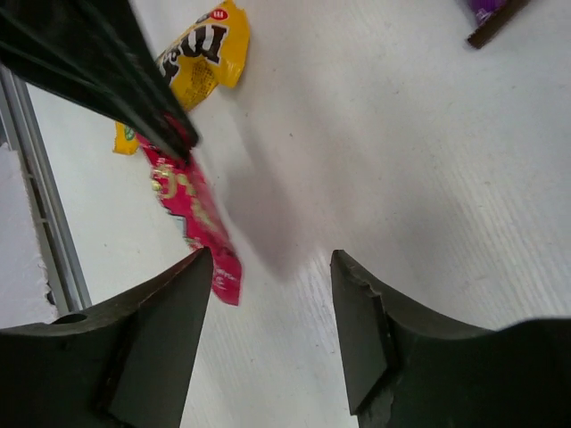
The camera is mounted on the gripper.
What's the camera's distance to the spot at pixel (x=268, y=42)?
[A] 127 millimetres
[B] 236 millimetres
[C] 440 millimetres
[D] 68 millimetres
B
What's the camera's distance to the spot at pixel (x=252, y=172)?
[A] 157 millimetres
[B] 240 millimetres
B
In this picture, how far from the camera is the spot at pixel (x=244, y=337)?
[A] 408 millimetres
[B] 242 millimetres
B
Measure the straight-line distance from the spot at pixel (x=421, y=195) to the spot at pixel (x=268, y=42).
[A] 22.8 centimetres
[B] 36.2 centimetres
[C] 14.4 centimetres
C
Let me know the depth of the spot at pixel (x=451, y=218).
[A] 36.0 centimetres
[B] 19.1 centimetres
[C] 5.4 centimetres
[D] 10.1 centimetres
B
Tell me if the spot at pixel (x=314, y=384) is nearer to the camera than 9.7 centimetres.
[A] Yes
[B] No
B
